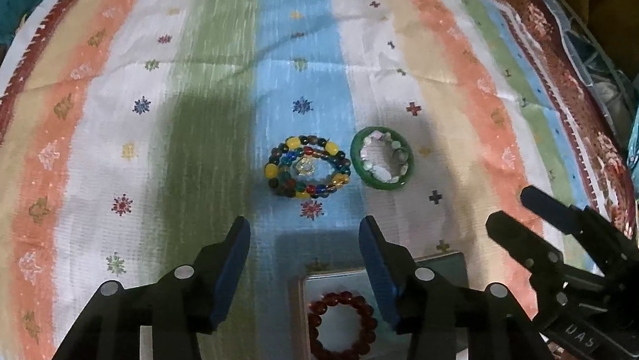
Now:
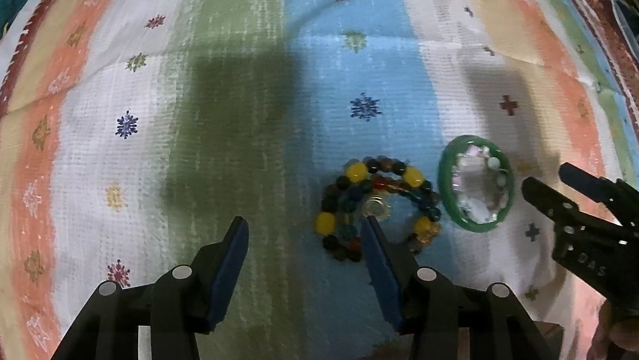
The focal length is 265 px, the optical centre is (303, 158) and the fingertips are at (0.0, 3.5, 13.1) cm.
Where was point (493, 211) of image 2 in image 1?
[394, 175]
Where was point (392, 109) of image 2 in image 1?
[321, 107]
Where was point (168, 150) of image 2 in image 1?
[173, 122]
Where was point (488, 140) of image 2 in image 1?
[392, 130]
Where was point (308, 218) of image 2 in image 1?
[260, 166]
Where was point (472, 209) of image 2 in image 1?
[376, 172]
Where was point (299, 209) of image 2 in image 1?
[255, 161]
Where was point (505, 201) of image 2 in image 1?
[405, 169]
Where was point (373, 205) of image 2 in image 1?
[304, 163]
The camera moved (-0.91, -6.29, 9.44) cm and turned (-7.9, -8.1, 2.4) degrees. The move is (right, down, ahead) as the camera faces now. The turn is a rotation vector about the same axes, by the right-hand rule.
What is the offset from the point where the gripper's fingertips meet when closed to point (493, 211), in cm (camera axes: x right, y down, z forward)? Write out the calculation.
In image 1: (394, 175)
Lens distortion: too large to triangulate
Depth ≈ 16.2 cm
Right of the camera ≈ 14.5 cm
Down from the camera ≈ 4.0 cm
From the fingertips = (right, down, depth) − fingertips = (14.5, 4.0, 16.2) − (0.0, 3.5, 13.1) = (14.5, 0.5, 3.1) cm
Would closing now pinch that exact spot? no
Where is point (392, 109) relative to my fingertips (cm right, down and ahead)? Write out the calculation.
In image 1: (321, 107)
Lens distortion: small
Corrected for the turn = (321, 107) rotated by (7.9, 8.1, -2.4) degrees = (358, 65)
Parallax in y = 65 − 109 = -44 px
Pixels from centre = 65 − 158 = -93 px
Depth = (focal length × move down − pixels from centre × move ahead) ÷ parallax = (265 × (-6.29) − (-93) × 9.44) ÷ (-44) = (-1666.85 − (-877.92)) ÷ (-44) = -788.93 ÷ (-44) = 17.9 cm
Right of the camera ≈ 6.4 cm
Down from the camera ≈ -3.5 cm
From the fingertips = (right, down, depth) − fingertips = (6.4, -3.5, 17.9) − (0.0, 3.5, 13.1) = (6.4, -7.0, 4.8) cm
Would closing now pinch that exact spot? no
